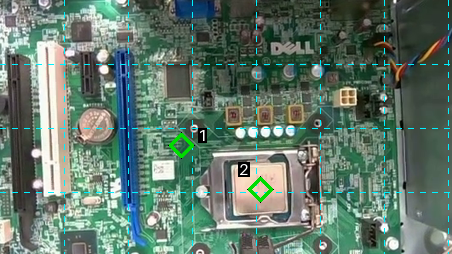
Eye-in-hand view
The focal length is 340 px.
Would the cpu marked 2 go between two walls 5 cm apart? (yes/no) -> Yes.
